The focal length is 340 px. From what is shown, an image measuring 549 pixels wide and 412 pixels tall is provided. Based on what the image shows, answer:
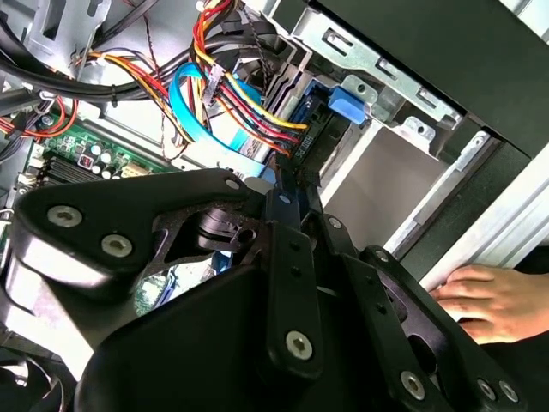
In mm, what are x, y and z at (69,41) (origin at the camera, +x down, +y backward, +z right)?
(-105, -216, -131)

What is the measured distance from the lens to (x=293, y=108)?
16.2 cm

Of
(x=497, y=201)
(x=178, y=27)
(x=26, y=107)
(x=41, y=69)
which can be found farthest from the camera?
(x=497, y=201)

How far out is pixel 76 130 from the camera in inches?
11.10

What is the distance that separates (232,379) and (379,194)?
20.0 centimetres

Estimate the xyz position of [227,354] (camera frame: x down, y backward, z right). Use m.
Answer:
(0.029, -0.064, -0.009)

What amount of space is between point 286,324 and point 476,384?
0.163 ft

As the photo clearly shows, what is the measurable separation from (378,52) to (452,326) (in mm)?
101

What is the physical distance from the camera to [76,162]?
11.51 inches

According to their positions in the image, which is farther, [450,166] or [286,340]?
[450,166]

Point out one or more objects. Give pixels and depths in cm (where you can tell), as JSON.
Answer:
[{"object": "flat blue cable", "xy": [181, 108]}, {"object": "disk", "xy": [310, 120], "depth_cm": 15.7}]

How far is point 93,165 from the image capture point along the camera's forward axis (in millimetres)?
289

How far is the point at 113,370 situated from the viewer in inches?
2.10

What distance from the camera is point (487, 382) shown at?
8.1 centimetres

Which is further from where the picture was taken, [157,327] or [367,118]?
[367,118]

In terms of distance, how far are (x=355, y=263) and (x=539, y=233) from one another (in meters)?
0.41

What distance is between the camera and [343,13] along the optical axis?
12.2cm

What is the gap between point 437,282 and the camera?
0.41 m
